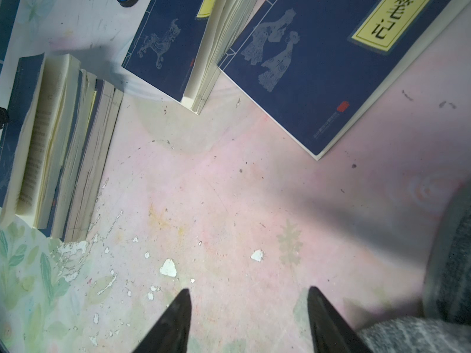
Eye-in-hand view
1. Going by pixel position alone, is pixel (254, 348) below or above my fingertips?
below
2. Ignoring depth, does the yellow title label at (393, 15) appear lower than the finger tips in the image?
no
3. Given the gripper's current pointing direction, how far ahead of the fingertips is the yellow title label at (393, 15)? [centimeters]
10.9 centimeters
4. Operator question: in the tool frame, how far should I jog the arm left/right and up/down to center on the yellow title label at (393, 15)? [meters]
right 0.104 meters, up 0.122 meters
